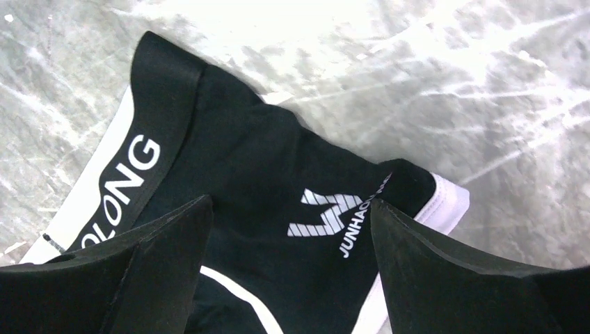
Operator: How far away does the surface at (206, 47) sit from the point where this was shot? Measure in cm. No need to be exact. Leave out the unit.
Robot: 14
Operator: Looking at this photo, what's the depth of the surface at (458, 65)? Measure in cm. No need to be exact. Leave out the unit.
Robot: 12
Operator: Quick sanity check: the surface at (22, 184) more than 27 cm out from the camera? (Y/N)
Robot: N.
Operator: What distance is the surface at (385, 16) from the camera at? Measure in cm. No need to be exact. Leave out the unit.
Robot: 12
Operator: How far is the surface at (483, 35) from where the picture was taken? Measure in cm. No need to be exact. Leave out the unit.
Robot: 12
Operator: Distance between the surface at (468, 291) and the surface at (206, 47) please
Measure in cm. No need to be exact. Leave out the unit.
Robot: 14
